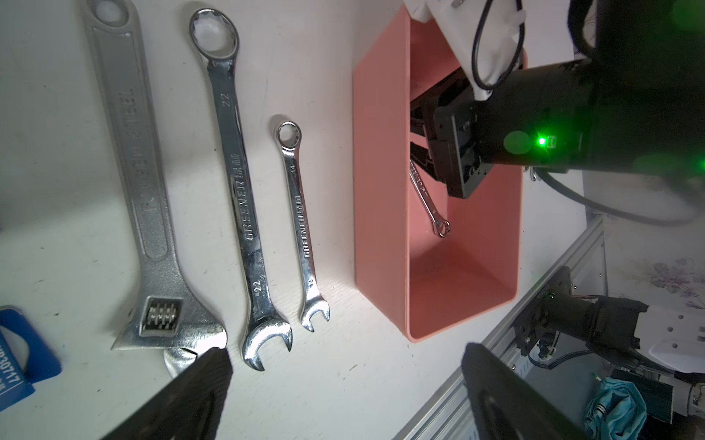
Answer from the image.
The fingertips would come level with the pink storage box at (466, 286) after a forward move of fourteen centimetres.
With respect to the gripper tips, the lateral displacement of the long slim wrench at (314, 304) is three centimetres to the left.
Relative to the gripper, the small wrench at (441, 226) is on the right.
